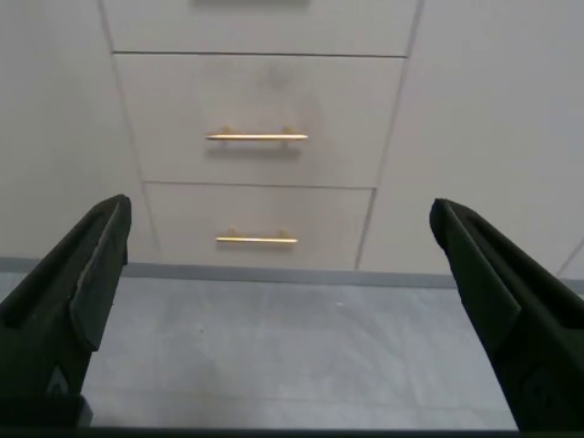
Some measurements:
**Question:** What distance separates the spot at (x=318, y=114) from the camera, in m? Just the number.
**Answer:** 0.604

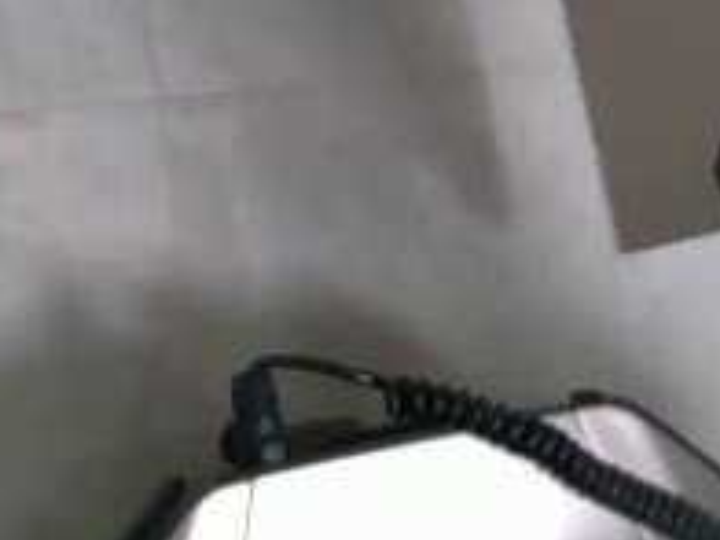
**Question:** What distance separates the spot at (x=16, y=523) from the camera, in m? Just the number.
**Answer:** 0.752

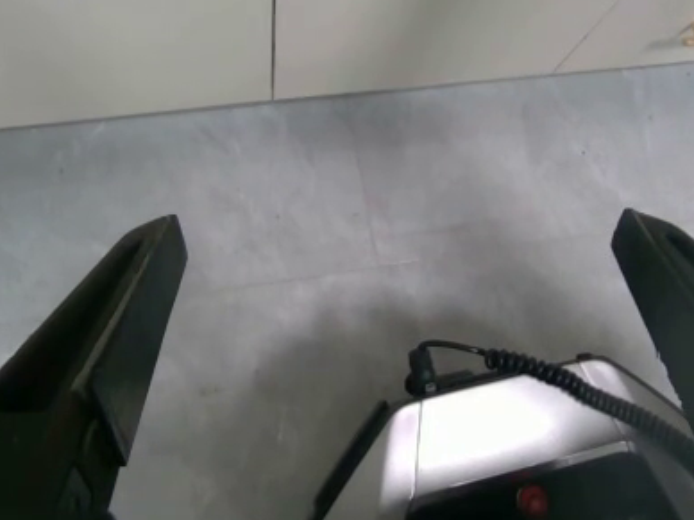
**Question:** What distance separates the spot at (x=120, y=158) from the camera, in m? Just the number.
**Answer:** 0.792

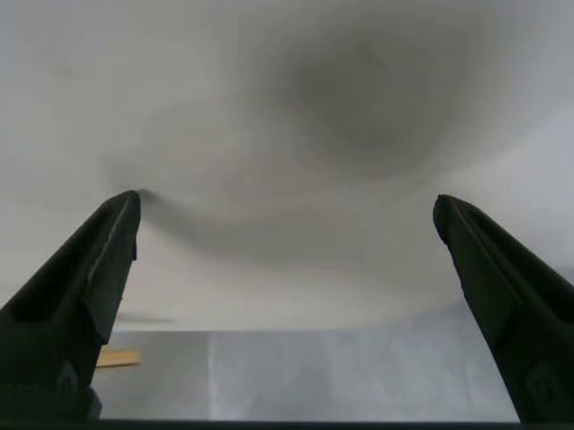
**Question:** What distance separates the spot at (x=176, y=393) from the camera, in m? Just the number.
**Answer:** 0.781

